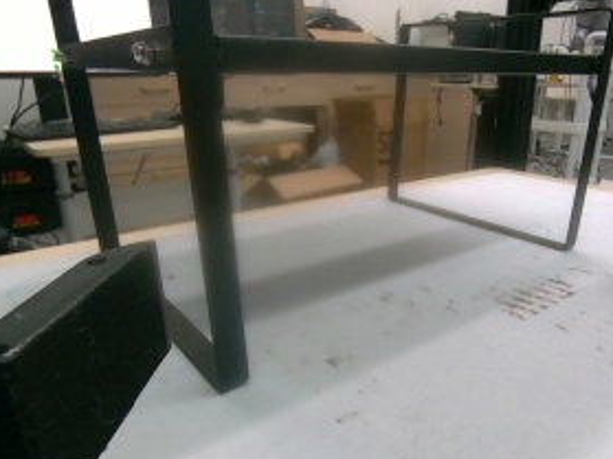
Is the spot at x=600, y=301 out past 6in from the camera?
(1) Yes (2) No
(1)
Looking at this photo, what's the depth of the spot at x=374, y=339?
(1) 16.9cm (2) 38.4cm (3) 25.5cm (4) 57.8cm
(3)
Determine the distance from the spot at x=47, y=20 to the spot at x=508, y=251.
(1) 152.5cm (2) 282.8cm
(1)
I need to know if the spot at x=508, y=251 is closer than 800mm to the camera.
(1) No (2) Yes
(2)
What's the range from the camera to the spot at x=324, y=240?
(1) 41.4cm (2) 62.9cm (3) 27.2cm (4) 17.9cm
(1)
